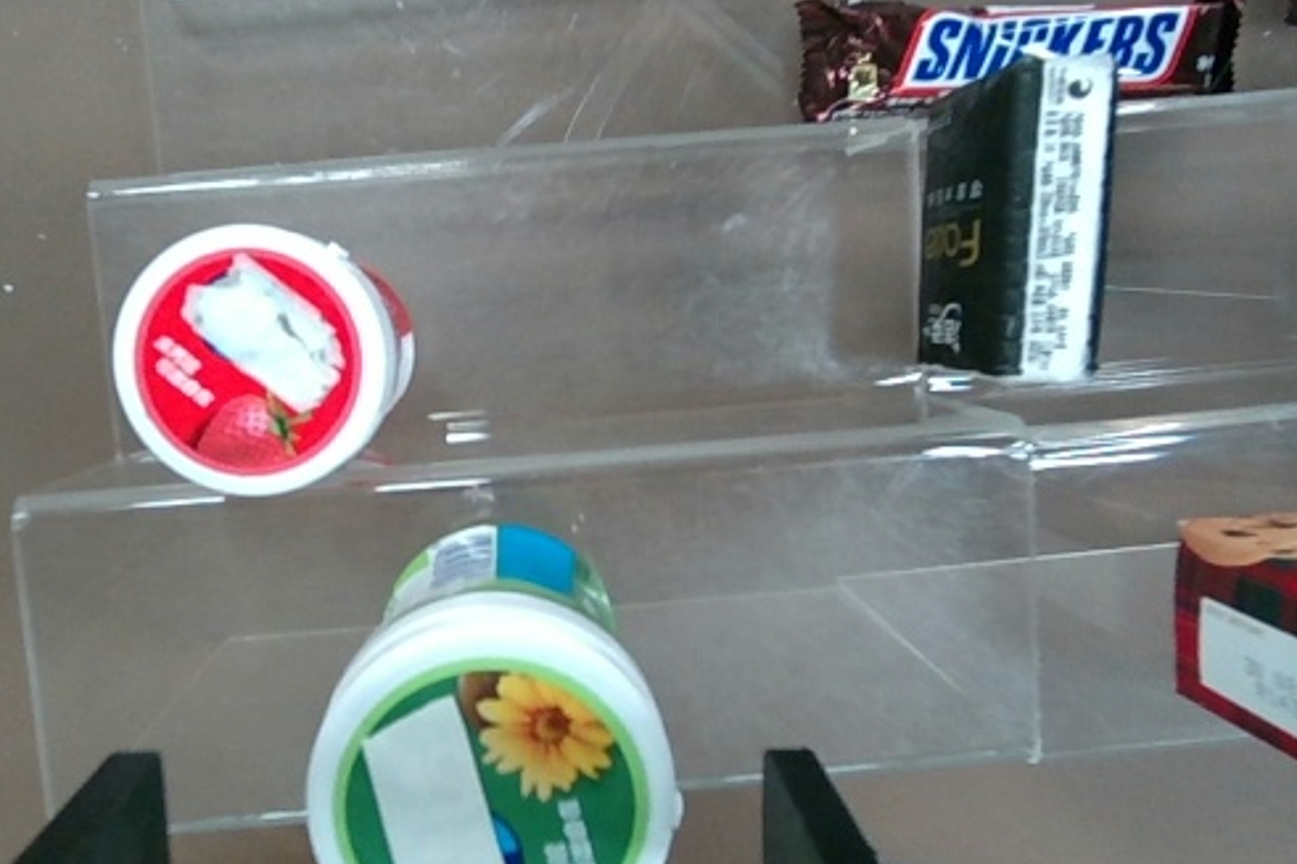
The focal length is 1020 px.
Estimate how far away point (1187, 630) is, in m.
0.23
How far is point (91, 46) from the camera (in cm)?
36.2
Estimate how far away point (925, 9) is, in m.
0.32
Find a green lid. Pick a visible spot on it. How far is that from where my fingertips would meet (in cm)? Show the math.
Where the fingertips would meet: pixel (468, 763), depth ~ 15.5 cm
Green lid: pixel (492, 778), depth ~ 14.6 cm
Forward = object depth - fingertip depth = 14.6 - 15.5 = -0.9 cm
Right of the fingertips ~ 0.4 cm
Down from the fingertips ~ -0.1 cm
Total distance = sqrt(forward**2 + right**2 + down**2) = sqrt((-0.9)**2 + 0.4**2 + (-0.1)**2) = 1.0 cm
